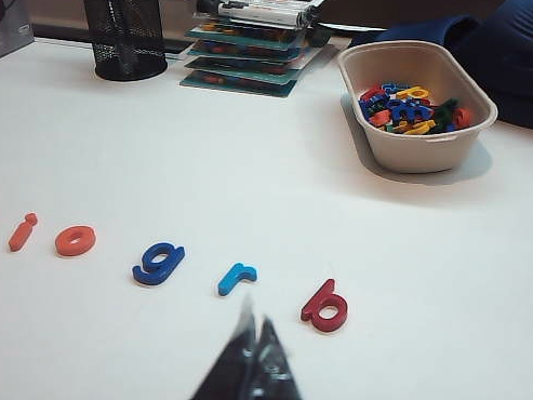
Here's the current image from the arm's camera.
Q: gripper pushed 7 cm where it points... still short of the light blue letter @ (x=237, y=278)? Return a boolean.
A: True
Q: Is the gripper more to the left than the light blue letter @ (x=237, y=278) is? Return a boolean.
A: False
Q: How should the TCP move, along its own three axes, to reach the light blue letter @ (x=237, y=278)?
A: Left 3.5 cm, down 15.3 cm, forward 15.3 cm
